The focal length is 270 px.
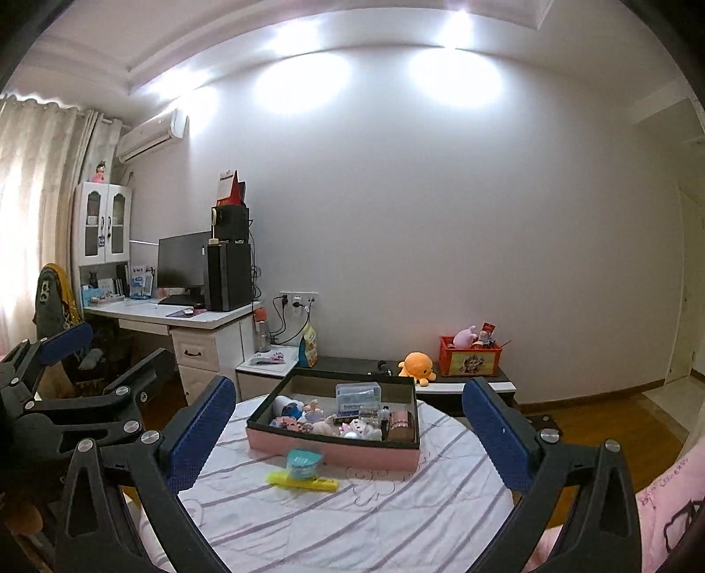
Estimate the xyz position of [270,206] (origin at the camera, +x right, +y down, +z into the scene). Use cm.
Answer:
(-47.4, -59.0, 157.0)

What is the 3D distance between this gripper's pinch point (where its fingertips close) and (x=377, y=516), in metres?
0.280

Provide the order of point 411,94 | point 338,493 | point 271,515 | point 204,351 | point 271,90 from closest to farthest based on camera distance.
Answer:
point 271,515, point 338,493, point 204,351, point 411,94, point 271,90

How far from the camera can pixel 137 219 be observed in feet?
5.899

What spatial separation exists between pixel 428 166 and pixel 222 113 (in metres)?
1.543

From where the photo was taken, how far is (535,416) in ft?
4.592

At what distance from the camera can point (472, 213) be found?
1.385 m

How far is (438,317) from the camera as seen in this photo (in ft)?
4.964

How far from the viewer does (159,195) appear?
67.53 inches

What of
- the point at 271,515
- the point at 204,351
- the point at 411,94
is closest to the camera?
the point at 271,515

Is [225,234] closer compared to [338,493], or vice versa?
[338,493]

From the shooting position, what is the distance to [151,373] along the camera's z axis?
112mm

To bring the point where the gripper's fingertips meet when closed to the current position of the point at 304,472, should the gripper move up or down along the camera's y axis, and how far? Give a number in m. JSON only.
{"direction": "down", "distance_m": 0.195}

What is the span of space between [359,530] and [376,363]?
1307mm

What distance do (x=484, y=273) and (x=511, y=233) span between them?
0.307 m

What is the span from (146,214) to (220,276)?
1281mm

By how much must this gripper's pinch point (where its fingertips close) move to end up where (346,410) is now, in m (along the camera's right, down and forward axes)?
(-0.001, 0.174, 0.373)

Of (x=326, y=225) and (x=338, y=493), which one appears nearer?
(x=338, y=493)

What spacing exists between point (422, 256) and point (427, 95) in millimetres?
1060

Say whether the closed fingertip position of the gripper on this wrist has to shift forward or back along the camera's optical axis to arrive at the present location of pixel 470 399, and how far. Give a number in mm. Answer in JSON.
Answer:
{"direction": "back", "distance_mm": 26}

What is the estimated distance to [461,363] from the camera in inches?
51.77

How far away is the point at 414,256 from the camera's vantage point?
148.1 cm

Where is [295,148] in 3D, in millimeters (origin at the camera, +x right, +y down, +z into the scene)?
(-318, -960, 1485)

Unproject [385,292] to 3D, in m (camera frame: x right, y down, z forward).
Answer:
(0.221, -0.058, 1.540)

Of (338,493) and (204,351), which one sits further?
(204,351)

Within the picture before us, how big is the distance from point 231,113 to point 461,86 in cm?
161.0

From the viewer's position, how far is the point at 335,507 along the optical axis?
0.288 metres
